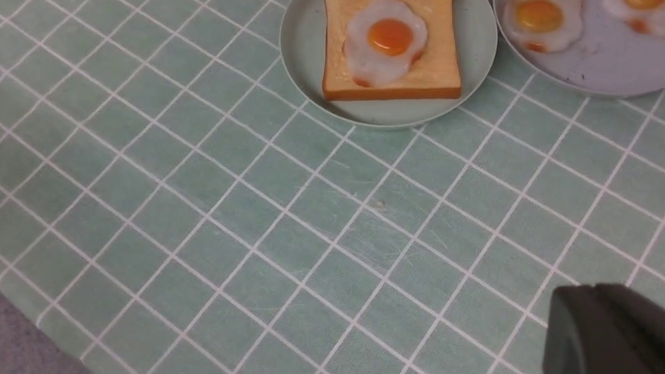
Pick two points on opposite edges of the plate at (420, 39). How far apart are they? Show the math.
Actual span ≈ 18.7 cm
Endpoints: (280, 39), (497, 39)
Span in pixels = 497 - 280 = 217 px
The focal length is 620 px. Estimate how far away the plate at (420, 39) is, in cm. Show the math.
Depth = focal length * actual span / span in pixels = 620 * 18.7 / 217 = 53.4 cm
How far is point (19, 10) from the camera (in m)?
0.594
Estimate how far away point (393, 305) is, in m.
0.455
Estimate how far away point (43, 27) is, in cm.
58.4
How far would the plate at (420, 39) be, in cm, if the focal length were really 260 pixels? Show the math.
Depth = focal length * actual span / span in pixels = 260 * 18.7 / 217 = 22.4 cm
